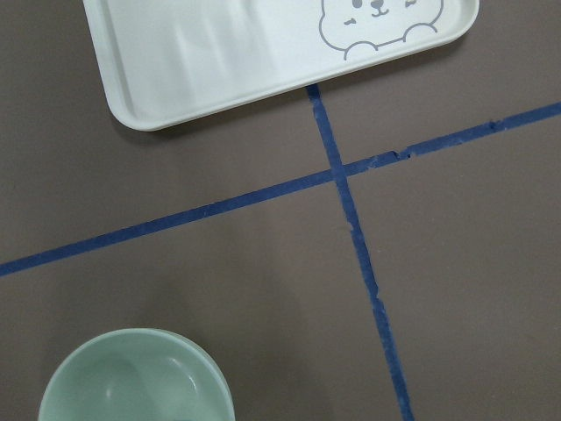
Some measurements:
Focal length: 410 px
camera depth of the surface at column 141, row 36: 34.6 cm
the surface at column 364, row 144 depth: 33.3 cm
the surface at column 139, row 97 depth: 34.2 cm
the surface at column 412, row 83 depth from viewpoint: 33.4 cm
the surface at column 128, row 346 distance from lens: 30.2 cm
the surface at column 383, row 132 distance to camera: 33.2 cm
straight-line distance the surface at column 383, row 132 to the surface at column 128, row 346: 25.9 cm
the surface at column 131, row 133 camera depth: 34.4 cm
